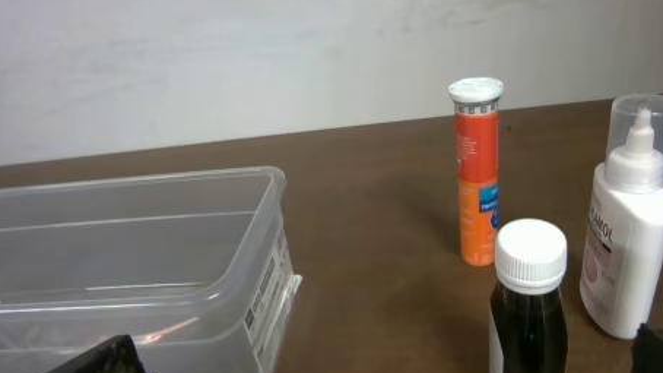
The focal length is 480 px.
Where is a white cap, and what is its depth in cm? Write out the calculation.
Position in the image: (532, 252)
Edge pixels: (531, 220), (531, 294)
Span in the image = 294 - 220 = 74 px
Physical span ≈ 3.3 cm
Depth = focal length * physical span / span in the image = 480 * 3.3 / 74 = 21.4 cm
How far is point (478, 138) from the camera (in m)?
0.308
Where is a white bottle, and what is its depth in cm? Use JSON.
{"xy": [631, 211], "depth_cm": 24.0}
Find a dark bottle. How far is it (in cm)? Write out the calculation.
Position in the image: (527, 335)
Edge pixels: (489, 325), (565, 325)
Span in the image = 565 - 489 = 76 px
Physical span ≈ 3.4 cm
Depth = focal length * physical span / span in the image = 480 * 3.4 / 76 = 21.5 cm
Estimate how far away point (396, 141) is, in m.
0.568
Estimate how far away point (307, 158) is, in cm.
56.3
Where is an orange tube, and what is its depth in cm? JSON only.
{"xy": [473, 92], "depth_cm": 29.4}
